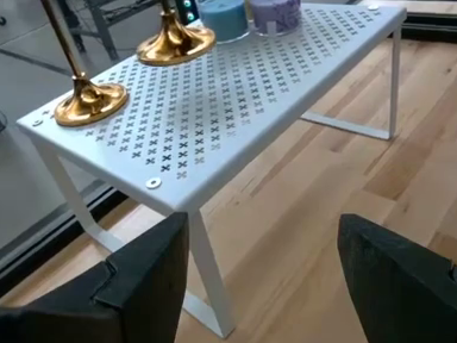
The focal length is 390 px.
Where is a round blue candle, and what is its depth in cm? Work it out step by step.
Location: (221, 10)
Endpoints: (204, 23), (244, 13)
Size in pixels = sqrt((244 - 204)**2 + (23 - 13)**2) = 41 px
Real size ~ 4.4 cm
Depth = focal length * real size / size in pixels = 390 * 4.4 / 41 = 41.9 cm
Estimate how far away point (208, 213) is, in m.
0.448
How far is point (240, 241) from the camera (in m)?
0.406
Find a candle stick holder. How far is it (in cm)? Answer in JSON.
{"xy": [95, 101], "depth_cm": 33.7}
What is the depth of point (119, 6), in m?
3.861
